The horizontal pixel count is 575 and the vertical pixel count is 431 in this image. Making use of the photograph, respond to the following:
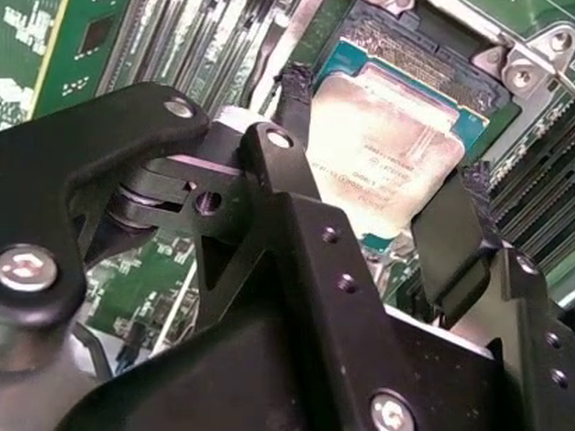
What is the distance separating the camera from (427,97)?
0.454 feet

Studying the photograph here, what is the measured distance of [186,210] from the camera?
0.347 feet

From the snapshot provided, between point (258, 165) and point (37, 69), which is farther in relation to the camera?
point (37, 69)

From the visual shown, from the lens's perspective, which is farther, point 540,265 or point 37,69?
point 540,265

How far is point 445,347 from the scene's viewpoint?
0.289ft

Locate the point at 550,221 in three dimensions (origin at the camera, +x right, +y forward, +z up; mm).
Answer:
(87, 177, -2)

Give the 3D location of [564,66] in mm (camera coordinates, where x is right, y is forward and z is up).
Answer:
(77, 147, 41)

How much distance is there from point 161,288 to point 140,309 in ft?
0.054

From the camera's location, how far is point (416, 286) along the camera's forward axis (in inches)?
7.80

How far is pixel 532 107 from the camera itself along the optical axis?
0.504ft

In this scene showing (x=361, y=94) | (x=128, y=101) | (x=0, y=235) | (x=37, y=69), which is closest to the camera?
(x=0, y=235)

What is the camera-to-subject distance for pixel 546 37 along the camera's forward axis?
0.142 m

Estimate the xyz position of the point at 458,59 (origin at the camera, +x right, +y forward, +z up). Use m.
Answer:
(0.046, 0.146, 0.042)

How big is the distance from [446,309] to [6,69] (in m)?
0.143

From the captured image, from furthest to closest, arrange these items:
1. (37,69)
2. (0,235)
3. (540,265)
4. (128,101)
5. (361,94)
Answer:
(540,265) > (37,69) > (361,94) > (128,101) > (0,235)

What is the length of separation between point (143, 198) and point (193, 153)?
1.2 centimetres

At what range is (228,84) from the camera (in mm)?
160

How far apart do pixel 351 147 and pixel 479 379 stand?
7.4 centimetres

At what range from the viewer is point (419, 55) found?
14.7 cm

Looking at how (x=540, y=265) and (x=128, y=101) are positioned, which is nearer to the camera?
(x=128, y=101)

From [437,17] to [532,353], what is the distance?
0.094 m

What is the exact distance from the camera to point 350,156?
0.476ft

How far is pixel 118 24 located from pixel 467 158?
0.107m
